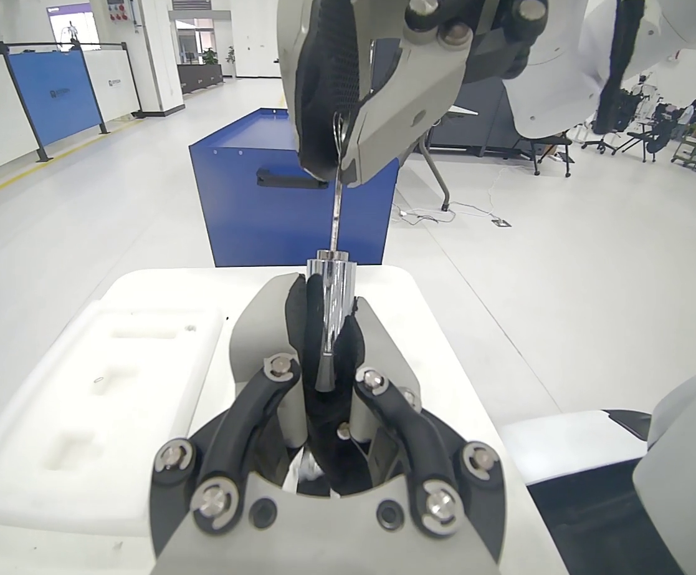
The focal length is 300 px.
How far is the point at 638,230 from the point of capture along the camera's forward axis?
103.97 inches

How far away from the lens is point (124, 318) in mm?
423

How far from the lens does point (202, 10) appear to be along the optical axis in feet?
17.406

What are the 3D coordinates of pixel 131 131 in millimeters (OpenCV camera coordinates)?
(-3280, -2373, 4289)

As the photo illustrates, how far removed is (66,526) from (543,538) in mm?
450

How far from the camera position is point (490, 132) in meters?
3.993

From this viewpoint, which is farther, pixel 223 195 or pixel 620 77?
pixel 223 195

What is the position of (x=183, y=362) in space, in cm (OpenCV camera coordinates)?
(-21.3, 9.7, 36.7)

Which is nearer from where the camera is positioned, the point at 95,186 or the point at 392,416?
the point at 392,416

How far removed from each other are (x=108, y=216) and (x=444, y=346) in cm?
259.3

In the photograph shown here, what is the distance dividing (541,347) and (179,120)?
19.995ft

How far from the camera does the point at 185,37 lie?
5.484m

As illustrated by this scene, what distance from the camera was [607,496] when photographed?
0.564m

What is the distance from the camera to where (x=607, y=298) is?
176.4cm

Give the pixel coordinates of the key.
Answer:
[338, 187]

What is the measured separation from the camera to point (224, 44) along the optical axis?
18.778 ft

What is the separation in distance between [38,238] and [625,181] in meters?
6.141

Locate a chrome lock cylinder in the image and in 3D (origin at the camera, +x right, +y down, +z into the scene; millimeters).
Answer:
(333,300), at (-6, 5, 111)

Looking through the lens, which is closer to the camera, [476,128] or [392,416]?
[392,416]
